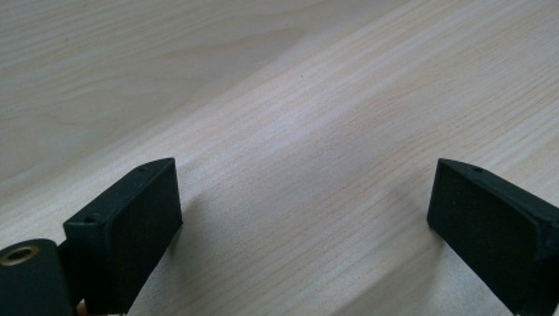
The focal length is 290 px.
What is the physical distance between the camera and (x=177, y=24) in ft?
0.60

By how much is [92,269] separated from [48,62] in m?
0.17

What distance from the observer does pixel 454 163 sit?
3.65 inches

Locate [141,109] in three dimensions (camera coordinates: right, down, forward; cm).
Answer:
(-7.4, -2.6, 15.3)

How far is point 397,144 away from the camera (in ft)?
0.47

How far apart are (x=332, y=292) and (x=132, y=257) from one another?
0.08m

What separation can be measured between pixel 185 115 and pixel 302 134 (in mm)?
63

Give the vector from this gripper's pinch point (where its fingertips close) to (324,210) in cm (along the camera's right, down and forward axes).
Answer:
(1.0, 1.5, 1.3)

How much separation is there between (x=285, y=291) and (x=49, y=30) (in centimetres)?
21.4

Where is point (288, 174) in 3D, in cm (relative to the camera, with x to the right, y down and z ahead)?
(0.4, 0.8, 13.5)

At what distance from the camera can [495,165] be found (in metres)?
0.14

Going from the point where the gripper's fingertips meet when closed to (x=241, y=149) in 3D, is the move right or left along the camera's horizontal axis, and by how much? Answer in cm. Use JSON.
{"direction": "left", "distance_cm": 2.8}

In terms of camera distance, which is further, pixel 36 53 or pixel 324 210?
pixel 36 53

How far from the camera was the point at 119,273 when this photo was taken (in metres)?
0.07

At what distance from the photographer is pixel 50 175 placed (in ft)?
0.45

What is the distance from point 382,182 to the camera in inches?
5.22

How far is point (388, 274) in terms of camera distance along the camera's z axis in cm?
11.5

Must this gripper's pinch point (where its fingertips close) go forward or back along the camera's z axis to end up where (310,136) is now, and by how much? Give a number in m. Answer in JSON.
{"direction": "forward", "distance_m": 0.031}

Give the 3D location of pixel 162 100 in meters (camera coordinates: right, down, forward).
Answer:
(-0.064, -0.031, 0.155)

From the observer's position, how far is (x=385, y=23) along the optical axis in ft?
0.60

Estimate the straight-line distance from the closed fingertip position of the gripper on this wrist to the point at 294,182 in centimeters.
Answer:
2.0

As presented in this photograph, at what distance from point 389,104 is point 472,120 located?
0.04 m

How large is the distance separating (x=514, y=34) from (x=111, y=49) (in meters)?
0.25

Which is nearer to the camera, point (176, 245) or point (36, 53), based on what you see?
point (176, 245)
